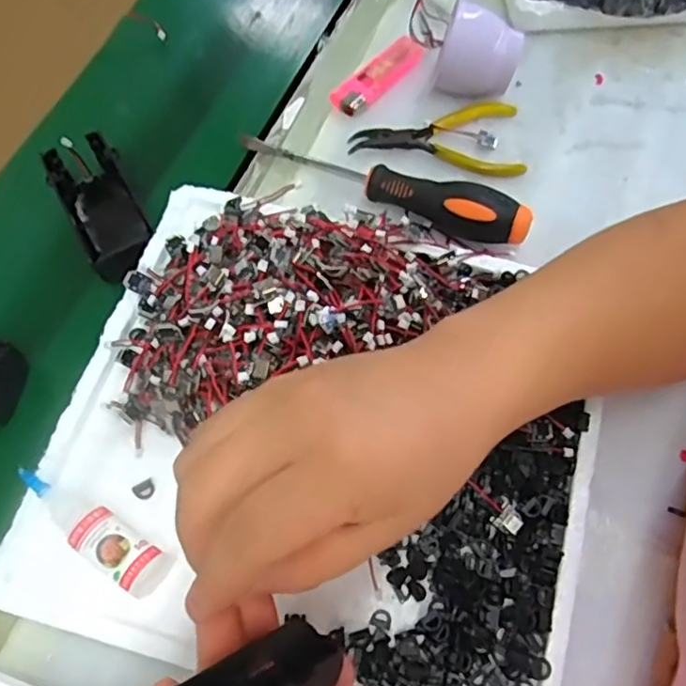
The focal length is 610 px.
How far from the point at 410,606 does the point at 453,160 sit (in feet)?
0.935

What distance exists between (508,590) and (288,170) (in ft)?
0.962

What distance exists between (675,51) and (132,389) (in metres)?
0.453

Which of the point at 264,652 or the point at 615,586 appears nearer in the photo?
the point at 264,652

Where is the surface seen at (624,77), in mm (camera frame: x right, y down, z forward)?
(207, -194, 450)

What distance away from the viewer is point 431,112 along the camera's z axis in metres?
0.444

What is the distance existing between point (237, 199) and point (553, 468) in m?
0.238

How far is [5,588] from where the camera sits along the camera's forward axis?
28.9cm

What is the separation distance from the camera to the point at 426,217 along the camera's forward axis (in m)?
0.391

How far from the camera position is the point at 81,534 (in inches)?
11.09

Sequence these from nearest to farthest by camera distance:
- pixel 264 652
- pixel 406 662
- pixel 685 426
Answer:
pixel 264 652 < pixel 406 662 < pixel 685 426

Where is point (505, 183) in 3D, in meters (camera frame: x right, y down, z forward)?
(0.109, -0.106, 0.410)

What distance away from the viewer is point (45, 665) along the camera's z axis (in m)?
0.291

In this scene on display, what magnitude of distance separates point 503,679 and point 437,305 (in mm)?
191

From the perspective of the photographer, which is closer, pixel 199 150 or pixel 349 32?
pixel 349 32

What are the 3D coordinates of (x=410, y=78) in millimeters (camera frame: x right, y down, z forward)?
(49, -188, 446)

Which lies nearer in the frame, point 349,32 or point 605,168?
point 605,168

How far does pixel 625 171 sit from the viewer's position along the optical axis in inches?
16.27

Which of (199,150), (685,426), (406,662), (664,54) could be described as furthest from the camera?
(199,150)

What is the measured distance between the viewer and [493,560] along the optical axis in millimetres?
290

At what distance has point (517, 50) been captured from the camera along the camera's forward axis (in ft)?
1.365

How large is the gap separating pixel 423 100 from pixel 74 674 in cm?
41.1

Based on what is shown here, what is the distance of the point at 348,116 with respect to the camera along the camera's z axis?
43.0cm
